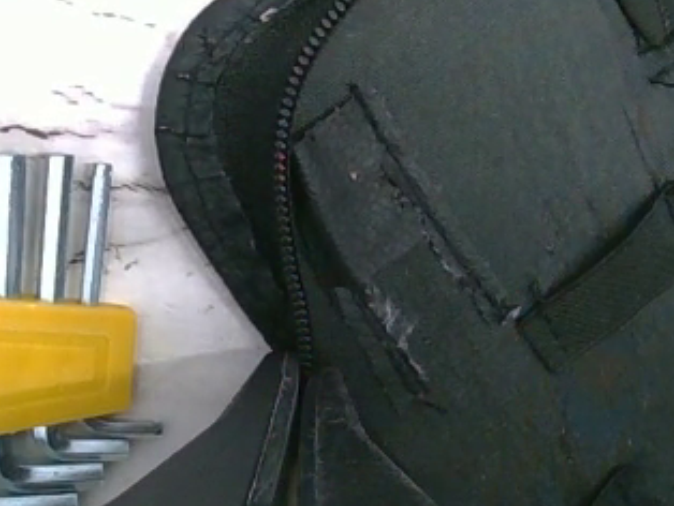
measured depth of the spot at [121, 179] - 13.4 centimetres
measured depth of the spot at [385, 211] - 15.1 centimetres
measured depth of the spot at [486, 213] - 15.9 centimetres
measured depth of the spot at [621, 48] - 16.4 centimetres
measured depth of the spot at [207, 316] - 14.4 centimetres
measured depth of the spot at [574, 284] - 16.9 centimetres
